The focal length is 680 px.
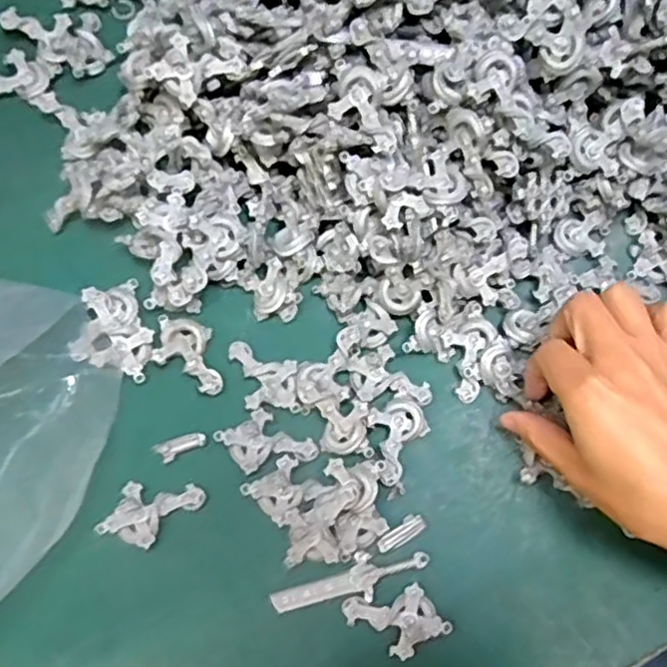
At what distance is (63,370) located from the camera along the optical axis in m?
0.351

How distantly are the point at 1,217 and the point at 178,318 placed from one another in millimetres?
126

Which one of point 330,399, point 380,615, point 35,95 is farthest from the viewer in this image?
point 35,95

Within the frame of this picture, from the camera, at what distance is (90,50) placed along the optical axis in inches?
17.82

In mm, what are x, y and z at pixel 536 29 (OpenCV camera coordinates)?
(104, -151, 355)

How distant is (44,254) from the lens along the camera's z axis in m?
0.414

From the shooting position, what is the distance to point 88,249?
16.31 inches

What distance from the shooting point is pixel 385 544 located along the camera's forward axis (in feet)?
1.089

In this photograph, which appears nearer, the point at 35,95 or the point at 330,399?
the point at 330,399

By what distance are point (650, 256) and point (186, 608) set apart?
0.310m

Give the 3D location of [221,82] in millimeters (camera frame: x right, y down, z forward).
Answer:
(-58, -134, 398)

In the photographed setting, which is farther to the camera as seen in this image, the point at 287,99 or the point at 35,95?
the point at 35,95

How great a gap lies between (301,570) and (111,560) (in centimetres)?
9.4

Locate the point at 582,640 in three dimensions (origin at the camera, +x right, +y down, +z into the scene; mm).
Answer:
(121, 150, 308)

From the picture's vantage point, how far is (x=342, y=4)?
1.224 ft

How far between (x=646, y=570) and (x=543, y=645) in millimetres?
66

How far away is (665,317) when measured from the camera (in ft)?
0.986

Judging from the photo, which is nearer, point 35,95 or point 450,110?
point 450,110

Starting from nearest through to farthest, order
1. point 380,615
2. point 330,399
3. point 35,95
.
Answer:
point 380,615
point 330,399
point 35,95

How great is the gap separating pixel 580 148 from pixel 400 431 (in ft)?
0.596

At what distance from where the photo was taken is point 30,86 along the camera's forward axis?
0.445 m

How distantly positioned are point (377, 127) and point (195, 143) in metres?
0.100

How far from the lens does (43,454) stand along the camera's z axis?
0.348 metres
